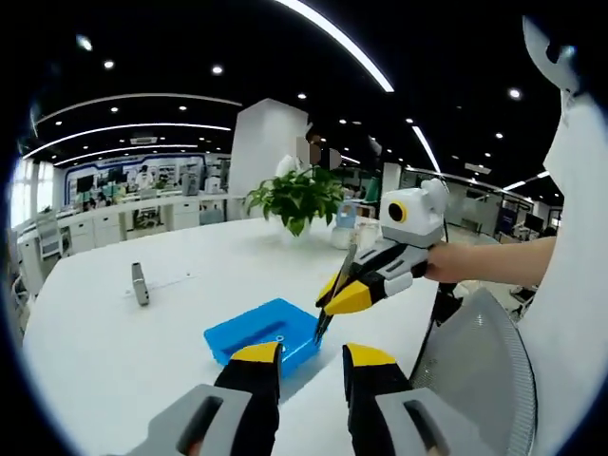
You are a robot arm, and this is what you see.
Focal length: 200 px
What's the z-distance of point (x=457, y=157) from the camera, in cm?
378.9 centimeters

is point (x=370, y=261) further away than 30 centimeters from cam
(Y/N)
N

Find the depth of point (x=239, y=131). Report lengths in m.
2.888 meters

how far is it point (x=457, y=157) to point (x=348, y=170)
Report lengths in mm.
2970 millimeters

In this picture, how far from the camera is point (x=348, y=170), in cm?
473.3 centimeters

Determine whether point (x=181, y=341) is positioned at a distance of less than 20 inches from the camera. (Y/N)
Y

